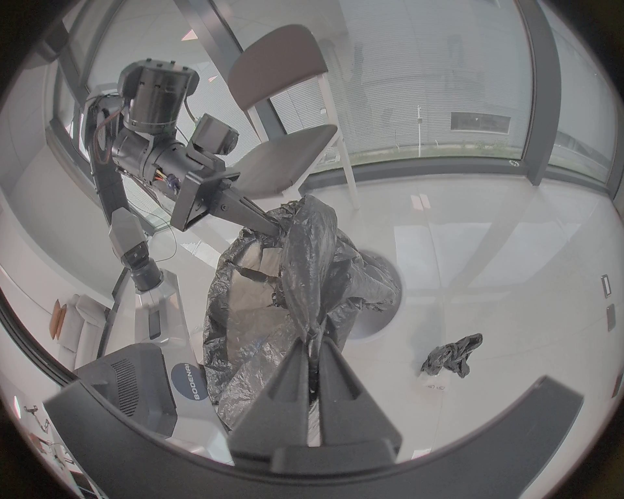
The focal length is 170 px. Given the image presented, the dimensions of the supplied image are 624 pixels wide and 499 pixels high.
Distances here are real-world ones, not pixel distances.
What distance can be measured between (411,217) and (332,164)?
0.58m

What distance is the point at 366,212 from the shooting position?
2.551 feet

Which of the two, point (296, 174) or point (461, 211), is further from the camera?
point (461, 211)

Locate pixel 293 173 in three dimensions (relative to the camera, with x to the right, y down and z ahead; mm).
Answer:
(-41, -170, 347)

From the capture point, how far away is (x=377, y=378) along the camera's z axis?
0.41m

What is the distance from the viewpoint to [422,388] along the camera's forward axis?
13.12 inches

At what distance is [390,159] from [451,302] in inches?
29.86

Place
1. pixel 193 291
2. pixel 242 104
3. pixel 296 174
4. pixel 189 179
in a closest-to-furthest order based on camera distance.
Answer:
1. pixel 189 179
2. pixel 296 174
3. pixel 242 104
4. pixel 193 291

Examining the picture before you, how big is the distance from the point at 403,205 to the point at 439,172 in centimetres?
31.5

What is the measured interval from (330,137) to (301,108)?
0.51 m

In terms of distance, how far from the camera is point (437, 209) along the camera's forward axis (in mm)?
633

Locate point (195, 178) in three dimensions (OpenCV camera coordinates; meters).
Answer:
(-0.099, -0.062, 0.119)

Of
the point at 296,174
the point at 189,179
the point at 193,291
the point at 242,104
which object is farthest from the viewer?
the point at 193,291

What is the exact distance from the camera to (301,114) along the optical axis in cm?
71.7

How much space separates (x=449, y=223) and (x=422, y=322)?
41.9cm

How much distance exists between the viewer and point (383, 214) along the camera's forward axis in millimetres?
733

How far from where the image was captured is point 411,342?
1.407ft

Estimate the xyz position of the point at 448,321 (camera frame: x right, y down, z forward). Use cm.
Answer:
(41.9, 21.4, 40.6)

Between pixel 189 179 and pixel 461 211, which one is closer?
pixel 189 179

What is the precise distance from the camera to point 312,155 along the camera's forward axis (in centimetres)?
36.5

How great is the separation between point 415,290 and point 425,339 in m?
0.17

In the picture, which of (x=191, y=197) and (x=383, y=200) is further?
(x=383, y=200)

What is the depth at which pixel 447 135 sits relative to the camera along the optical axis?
588mm
